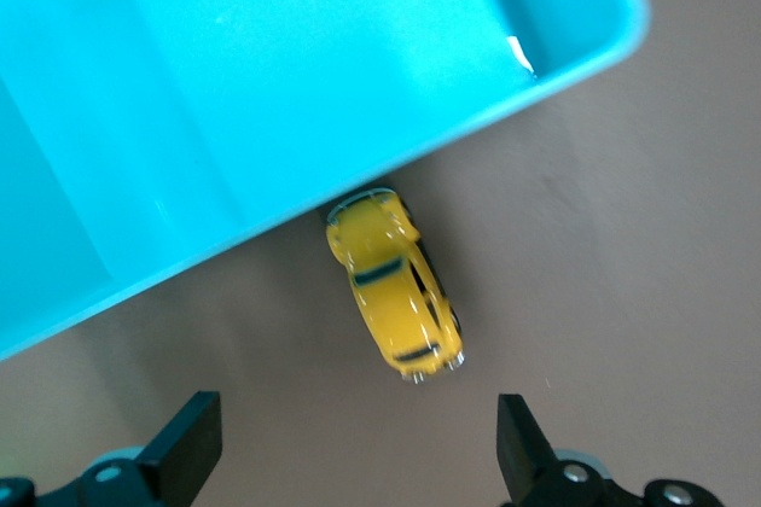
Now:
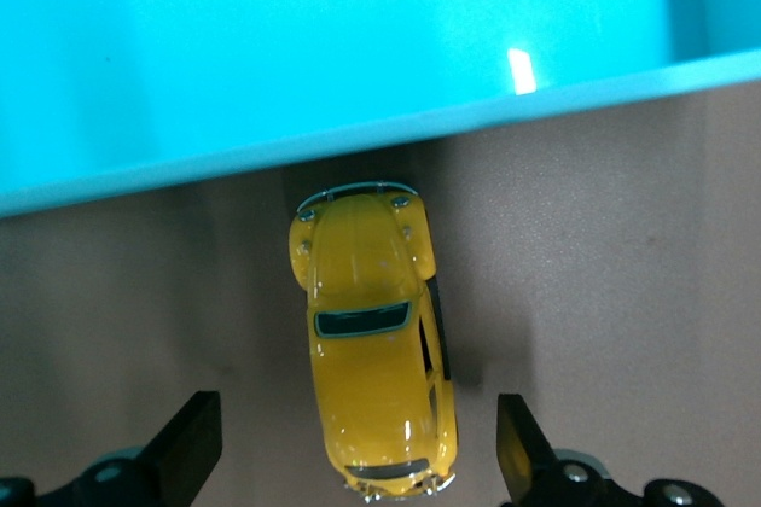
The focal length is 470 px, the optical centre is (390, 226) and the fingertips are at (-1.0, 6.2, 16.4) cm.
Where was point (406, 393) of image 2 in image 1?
[413, 307]
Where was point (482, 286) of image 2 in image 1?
[452, 235]
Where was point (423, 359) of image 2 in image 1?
[417, 284]
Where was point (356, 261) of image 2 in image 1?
[368, 241]
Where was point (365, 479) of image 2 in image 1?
[408, 365]
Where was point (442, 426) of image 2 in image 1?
[443, 322]
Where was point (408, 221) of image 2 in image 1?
[391, 210]
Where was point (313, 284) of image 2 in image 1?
[348, 261]
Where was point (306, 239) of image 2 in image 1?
[337, 236]
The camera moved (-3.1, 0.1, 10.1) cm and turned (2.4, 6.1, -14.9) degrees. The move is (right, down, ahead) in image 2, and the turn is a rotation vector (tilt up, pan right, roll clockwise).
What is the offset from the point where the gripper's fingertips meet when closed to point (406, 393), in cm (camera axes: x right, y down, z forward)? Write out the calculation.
In image 1: (413, 307)
Lens distortion: small
Corrected for the turn = (413, 307) rotated by (-2.4, -6.1, 14.9) degrees = (339, 324)
Shift in y = 324 - 393 = -69 px
Pixels from centre = 324 - 226 = 98 px
Depth = (focal length · move down - pixels from centre · move ahead) / shift = (470 · 0.1 - 98 · 10.1) / (-69) = (47 - 989.8) / (-69) = -942.8 / (-69) = 13.7 cm
Right of the camera = (x - centre x) · depth / focal length = (406 - 390) · 13.7 / 470 = 0.5 cm
Down from the camera = (y - centre y) · depth / focal length = (393 - 226) · 13.7 / 470 = 4.9 cm
From the fingertips = (right, down, depth) - fingertips = (0.5, 4.9, 13.7) - (-1.0, 6.2, 16.4) = (1.5, -1.3, -2.7) cm
Between the fingers? maybe
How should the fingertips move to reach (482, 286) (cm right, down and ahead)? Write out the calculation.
In image 1: (452, 235)
Lens distortion: small
Corrected for the turn = (452, 235) rotated by (-2.4, -6.1, 14.9) degrees = (395, 263)
Shift in x = 395 - 482 = -87 px
Pixels from centre = 395 - 390 = 5 px
Depth = (focal length · move right - pixels from centre · move ahead) / shift = (470 · (-3.1) - 5 · 10.1) / (-87) = (-1457 - 50.5) / (-87) = -1507.5 / (-87) = 17.3 cm
Right of the camera = (x - centre x) · depth / focal length = (482 - 390) · 17.3 / 470 = 3.4 cm
Down from the camera = (y - centre y) · depth / focal length = (286 - 226) · 17.3 / 470 = 2.2 cm
From the fingertips = (right, down, depth) - fingertips = (3.4, 2.2, 17.3) - (-1.0, 6.2, 16.4) = (4.4, -4.0, 0.9) cm
Between the fingers? no
